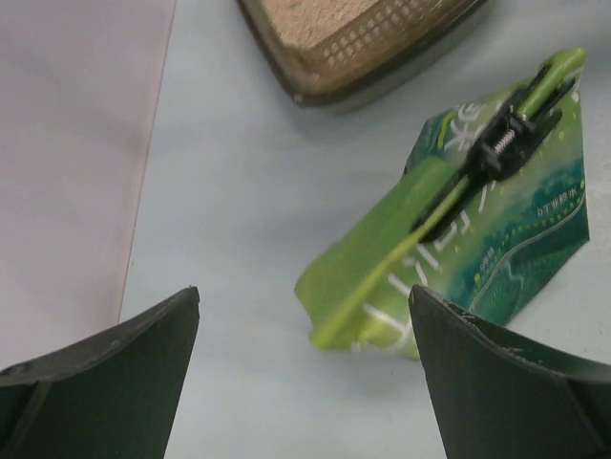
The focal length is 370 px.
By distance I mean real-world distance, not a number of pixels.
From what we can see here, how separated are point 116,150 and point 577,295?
58.4cm

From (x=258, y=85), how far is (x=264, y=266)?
24.4 cm

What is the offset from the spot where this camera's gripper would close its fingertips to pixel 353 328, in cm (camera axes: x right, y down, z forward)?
(2.3, 2.7, 2.3)

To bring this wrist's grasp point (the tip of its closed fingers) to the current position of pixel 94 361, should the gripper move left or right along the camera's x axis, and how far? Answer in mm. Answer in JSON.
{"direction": "left", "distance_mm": 42}

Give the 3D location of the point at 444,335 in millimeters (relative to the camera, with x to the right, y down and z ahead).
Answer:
(41, 31, 111)

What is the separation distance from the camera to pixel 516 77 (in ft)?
1.155

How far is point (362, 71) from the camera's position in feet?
1.163

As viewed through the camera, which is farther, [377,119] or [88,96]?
[88,96]

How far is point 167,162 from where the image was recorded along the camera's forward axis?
552 mm

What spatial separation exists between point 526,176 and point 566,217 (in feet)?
0.202

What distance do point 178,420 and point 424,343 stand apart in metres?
0.424

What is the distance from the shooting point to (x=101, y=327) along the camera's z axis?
520 millimetres

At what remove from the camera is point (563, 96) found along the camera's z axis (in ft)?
0.580

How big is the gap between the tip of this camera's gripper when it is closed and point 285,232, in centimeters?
28.6

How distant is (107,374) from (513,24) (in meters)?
0.441

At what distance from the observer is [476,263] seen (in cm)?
21.6

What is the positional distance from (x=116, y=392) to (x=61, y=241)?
0.479 m

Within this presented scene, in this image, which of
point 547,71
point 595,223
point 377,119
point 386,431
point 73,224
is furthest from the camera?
point 73,224

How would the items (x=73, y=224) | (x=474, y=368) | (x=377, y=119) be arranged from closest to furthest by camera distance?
(x=474, y=368) → (x=377, y=119) → (x=73, y=224)

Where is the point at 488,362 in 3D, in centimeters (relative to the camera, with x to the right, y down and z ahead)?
(4.1, 3.0, 8.5)

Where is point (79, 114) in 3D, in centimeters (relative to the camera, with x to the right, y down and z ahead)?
(-31.0, -16.0, 50.0)

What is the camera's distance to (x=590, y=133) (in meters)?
0.316

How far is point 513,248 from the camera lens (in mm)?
231

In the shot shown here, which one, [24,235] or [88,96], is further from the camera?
[88,96]

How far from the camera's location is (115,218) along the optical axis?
0.543 metres

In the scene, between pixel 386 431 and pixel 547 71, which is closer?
pixel 547 71

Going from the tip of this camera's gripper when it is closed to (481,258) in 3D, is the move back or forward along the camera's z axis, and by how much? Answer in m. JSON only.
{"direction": "forward", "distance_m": 0.068}
